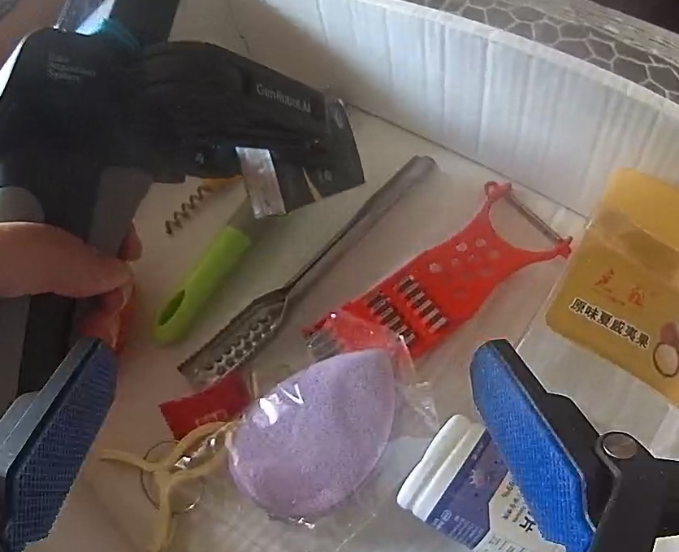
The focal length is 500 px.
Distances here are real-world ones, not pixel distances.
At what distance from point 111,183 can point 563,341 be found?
17.5 cm

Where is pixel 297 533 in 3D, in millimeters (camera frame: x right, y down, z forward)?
(-17, 125, 219)

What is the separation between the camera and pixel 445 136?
303mm

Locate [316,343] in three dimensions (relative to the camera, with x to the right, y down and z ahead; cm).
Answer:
(-1.2, 3.6, 26.5)

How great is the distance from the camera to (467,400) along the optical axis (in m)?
0.24

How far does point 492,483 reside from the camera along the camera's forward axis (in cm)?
17.7

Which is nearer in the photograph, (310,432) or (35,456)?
(35,456)

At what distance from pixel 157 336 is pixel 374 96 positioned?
0.21 metres

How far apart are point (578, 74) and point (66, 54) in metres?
0.21

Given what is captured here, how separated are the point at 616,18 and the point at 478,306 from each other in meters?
0.34

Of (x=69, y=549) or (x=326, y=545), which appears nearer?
(x=69, y=549)

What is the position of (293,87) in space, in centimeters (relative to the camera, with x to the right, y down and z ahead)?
(-1.6, -6.6, 16.6)

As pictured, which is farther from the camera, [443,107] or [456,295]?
[443,107]

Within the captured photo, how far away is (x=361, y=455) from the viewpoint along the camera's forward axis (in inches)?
8.38

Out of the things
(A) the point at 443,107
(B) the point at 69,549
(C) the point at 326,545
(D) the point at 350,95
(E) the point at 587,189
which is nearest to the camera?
(B) the point at 69,549

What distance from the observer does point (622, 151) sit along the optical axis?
217mm

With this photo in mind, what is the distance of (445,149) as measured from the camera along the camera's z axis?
1.028 feet

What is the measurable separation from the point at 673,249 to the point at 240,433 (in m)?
0.22

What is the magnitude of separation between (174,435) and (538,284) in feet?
0.69

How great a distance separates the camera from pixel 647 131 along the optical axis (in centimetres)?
19.8

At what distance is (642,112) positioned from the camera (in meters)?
0.19

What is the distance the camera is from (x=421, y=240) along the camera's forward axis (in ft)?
0.95

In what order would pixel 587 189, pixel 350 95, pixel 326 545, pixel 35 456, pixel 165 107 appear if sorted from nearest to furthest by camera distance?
pixel 35 456 → pixel 165 107 → pixel 326 545 → pixel 587 189 → pixel 350 95
